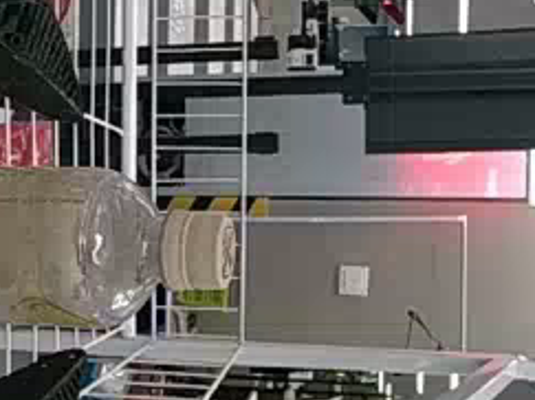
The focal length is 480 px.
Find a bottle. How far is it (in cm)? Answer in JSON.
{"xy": [18, 245], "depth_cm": 16.2}
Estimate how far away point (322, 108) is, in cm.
210.8
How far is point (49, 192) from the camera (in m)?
0.168
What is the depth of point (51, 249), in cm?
16.1
